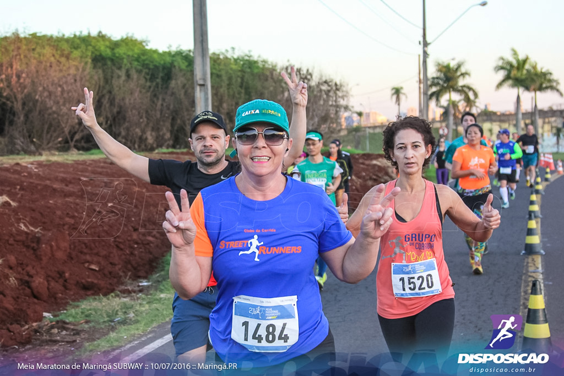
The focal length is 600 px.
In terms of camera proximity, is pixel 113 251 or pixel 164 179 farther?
pixel 113 251

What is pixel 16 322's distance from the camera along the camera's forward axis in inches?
241

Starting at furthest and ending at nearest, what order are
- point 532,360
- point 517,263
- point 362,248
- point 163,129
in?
1. point 163,129
2. point 517,263
3. point 532,360
4. point 362,248

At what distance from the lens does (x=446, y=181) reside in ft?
61.7

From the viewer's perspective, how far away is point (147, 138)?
1174 inches

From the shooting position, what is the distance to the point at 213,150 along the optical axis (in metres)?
4.35

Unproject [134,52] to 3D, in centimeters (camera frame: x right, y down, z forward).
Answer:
(-1014, -936, 4106)

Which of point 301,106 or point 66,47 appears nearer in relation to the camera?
point 301,106

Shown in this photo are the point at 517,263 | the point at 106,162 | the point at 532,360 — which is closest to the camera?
the point at 532,360

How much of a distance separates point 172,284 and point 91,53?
3988cm

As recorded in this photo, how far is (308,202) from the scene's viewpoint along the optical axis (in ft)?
9.02

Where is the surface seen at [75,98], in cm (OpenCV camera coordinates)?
(-850, -367, 2452)

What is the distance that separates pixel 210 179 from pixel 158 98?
29079 mm

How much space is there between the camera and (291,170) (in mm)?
8570

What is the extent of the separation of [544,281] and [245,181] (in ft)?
20.0

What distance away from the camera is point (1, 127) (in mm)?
23328

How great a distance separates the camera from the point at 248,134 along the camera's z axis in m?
2.75

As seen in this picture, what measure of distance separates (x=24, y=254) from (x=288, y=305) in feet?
20.1

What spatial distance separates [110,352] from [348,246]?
3.37 meters

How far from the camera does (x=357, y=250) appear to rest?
2.67 meters

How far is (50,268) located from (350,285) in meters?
3.93

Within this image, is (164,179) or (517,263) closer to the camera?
(164,179)

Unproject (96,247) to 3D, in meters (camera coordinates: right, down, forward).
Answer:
(-2.78, 0.89, 8.92)
